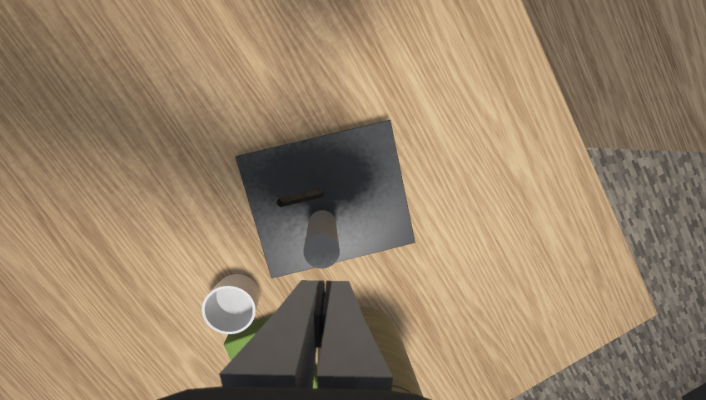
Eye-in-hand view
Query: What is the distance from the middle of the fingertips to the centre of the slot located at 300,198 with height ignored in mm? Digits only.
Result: 23
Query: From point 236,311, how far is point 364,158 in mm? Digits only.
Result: 169
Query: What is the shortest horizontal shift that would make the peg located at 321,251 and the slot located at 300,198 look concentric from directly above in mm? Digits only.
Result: 26
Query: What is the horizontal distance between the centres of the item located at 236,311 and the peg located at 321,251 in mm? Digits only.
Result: 98
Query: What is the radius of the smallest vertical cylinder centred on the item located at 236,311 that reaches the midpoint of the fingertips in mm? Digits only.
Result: 104
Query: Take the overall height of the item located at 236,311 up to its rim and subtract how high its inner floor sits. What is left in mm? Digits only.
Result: 24
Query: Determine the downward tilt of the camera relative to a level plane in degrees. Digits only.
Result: 78
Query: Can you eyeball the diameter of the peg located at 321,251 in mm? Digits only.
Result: 21
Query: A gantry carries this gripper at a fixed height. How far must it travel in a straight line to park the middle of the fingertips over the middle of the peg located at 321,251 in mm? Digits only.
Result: 7
